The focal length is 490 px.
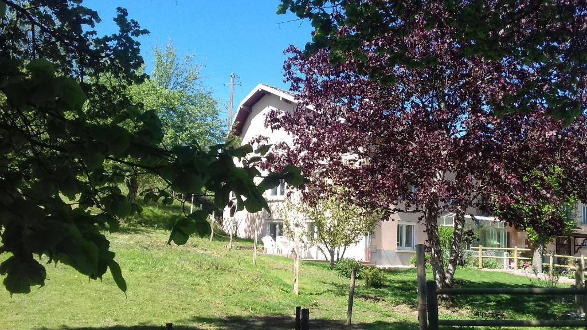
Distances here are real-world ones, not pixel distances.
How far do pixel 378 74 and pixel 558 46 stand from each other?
3.42 meters

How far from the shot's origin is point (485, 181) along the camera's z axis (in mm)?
10242

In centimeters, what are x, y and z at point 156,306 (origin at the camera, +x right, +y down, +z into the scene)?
(-290, 300, 1040)

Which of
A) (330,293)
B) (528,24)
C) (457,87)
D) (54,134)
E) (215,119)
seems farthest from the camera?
(215,119)

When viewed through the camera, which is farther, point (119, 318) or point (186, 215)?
point (119, 318)

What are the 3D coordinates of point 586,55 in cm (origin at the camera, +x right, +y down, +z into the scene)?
(408, -153, 684)

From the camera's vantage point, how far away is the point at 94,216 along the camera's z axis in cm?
283

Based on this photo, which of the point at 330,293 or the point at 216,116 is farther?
the point at 216,116

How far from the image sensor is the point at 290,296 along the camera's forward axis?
42.3 feet

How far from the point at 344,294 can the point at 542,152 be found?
683cm

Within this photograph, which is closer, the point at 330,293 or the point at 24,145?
the point at 24,145

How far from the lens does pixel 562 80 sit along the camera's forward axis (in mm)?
7328

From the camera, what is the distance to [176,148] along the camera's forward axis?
245cm

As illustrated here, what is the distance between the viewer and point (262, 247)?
85.0 feet

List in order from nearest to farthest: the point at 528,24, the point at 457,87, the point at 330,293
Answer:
the point at 528,24, the point at 457,87, the point at 330,293

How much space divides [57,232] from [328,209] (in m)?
17.8

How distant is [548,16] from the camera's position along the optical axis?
7426mm

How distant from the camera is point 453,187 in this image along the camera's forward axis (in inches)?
390

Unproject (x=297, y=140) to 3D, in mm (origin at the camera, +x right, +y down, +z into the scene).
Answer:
(101, -570, 11461)

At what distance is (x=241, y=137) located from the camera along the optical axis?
30.7 metres

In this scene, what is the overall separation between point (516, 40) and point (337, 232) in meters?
12.6

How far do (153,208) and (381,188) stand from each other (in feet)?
70.5

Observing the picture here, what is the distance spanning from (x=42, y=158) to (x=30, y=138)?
439 mm
